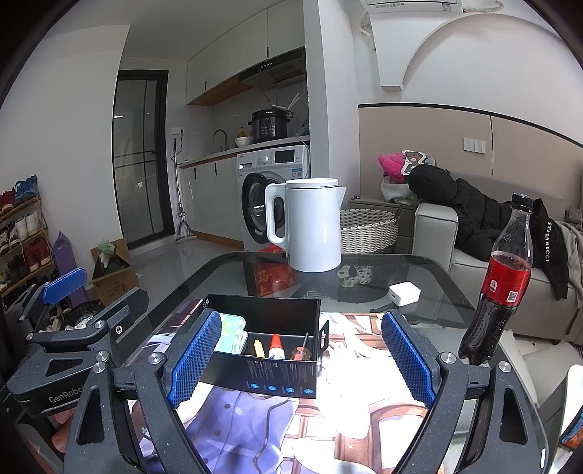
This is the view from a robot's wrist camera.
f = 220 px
Operator: For this image, determine the depth of point (418, 295). In cm, please. Number only.
Robot: 40.4
Operator: How far into the scene is point (389, 413), counting from the camera in cm? Number only.
Robot: 19.4
Operator: distance from camera to the tabletop near (430, 277) in cm? Number only.
Robot: 49.8
Operator: Point to a white kettle.
Robot: (310, 226)
